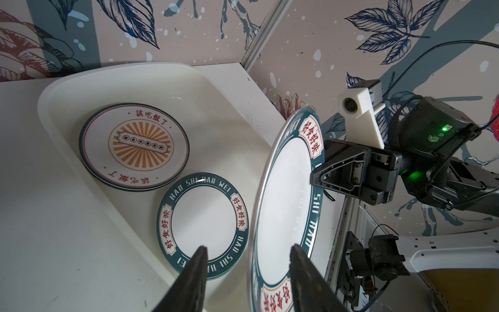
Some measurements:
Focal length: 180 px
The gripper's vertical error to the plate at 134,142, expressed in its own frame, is 5.1cm down.
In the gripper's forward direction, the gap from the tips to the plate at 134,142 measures 25.3cm.
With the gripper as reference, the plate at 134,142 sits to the left.
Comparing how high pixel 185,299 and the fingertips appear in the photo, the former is lower.
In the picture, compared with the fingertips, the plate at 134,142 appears higher.
